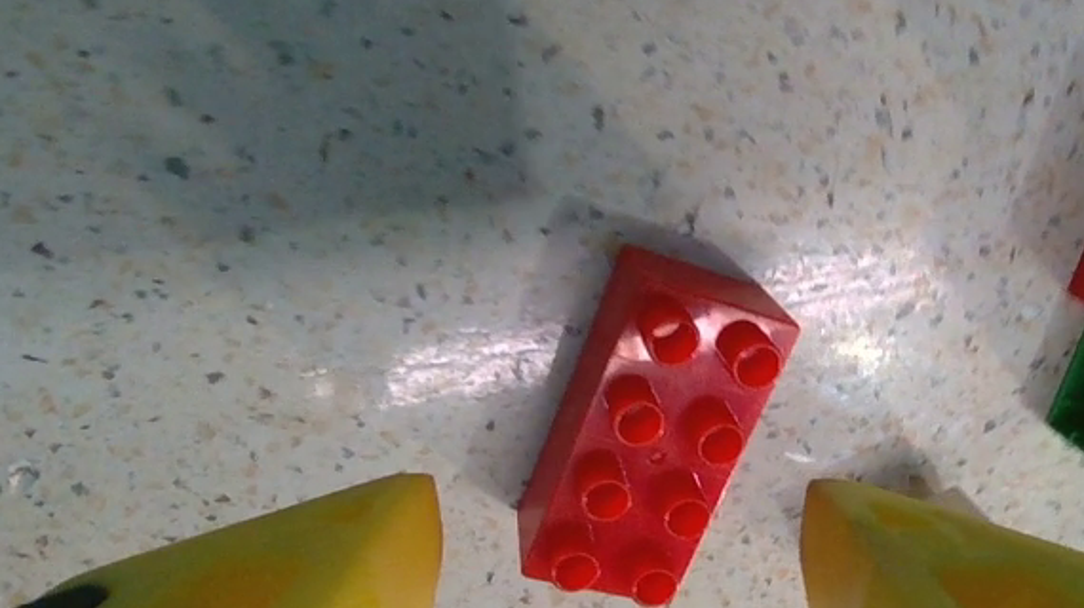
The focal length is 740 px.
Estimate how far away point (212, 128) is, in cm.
12.5
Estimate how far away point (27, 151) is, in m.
0.12
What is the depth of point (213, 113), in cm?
12.4
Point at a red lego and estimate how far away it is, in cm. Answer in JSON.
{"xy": [657, 447], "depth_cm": 13.5}
